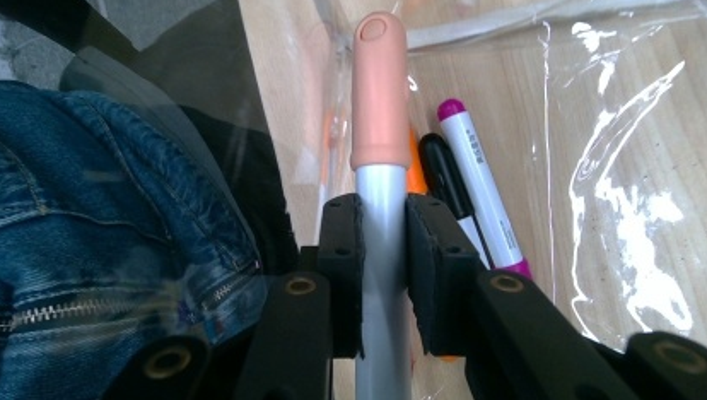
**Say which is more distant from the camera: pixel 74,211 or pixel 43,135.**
Pixel 43,135.

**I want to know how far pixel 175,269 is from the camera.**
24.7 cm.

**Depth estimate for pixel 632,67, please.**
18.7 cm.

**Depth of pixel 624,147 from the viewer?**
18.8 cm.

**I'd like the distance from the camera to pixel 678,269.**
18.6 cm.

